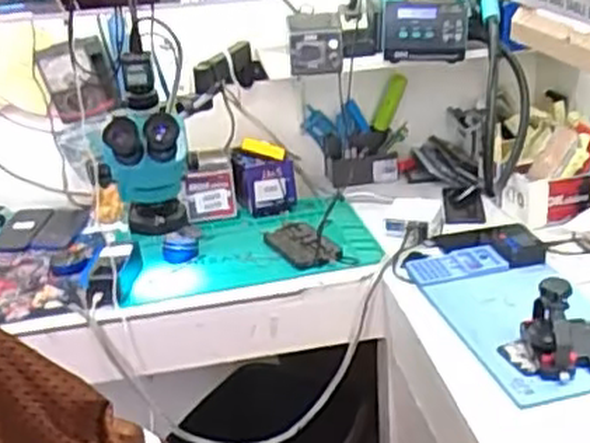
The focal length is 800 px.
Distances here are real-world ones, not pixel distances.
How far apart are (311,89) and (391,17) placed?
8.01 inches

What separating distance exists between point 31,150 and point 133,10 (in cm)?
44.9

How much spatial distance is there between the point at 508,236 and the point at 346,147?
0.429 metres

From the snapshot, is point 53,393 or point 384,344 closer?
point 53,393

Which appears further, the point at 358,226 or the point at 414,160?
the point at 414,160

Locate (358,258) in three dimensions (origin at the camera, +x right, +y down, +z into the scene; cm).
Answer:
(10.7, 6.3, 135.0)

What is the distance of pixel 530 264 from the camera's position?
126.9 cm

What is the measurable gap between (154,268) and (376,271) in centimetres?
37.9

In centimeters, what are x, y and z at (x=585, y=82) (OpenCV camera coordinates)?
(56.0, -26.9, 152.9)

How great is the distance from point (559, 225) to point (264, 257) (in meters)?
0.513

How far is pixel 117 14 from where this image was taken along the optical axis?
1.177 metres

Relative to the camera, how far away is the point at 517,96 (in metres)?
1.514

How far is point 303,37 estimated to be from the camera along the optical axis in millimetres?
1333

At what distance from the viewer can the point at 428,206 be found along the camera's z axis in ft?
4.791

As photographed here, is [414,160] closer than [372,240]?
No

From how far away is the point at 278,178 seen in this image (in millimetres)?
1486

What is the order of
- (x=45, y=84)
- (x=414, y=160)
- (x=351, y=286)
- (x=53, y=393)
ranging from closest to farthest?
(x=53, y=393), (x=351, y=286), (x=45, y=84), (x=414, y=160)

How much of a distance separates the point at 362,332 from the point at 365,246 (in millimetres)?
163

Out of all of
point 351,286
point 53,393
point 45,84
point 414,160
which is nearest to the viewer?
point 53,393

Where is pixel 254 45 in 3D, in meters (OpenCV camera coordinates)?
(-0.073, -0.319, 1.449)

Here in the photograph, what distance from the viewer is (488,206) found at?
4.792 ft

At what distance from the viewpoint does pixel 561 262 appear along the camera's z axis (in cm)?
130.2

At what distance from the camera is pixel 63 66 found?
1407 millimetres
